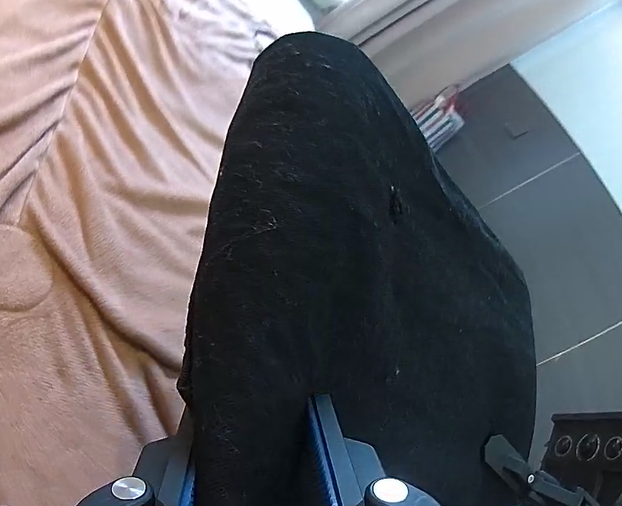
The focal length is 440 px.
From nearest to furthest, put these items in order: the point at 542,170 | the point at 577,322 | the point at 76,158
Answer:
the point at 76,158, the point at 577,322, the point at 542,170

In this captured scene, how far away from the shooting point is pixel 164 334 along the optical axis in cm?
27.4

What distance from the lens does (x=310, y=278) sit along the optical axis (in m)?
0.119

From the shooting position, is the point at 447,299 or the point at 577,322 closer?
the point at 447,299

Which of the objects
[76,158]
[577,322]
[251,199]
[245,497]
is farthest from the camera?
[577,322]

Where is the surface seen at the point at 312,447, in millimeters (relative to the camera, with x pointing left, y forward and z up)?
(-1, 99, -46)

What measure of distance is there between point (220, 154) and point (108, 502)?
431mm

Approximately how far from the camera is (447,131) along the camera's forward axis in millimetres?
1956

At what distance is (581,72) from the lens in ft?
5.720

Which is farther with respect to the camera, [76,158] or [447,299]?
[76,158]

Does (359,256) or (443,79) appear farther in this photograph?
(443,79)

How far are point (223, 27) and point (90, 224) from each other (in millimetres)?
533

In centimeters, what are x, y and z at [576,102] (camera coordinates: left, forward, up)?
(-125.3, 172.8, 71.0)

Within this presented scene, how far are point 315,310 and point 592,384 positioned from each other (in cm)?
163.9

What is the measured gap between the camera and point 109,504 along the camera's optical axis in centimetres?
6.5

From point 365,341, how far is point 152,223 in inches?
9.17

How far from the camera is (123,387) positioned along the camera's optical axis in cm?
22.8

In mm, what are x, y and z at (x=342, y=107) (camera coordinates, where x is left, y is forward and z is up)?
(-11, 139, 47)

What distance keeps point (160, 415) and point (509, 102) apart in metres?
2.141

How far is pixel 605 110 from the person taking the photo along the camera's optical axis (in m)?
1.636

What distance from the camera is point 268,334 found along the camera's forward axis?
106mm

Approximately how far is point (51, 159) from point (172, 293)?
128 mm

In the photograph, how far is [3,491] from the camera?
13.9 cm
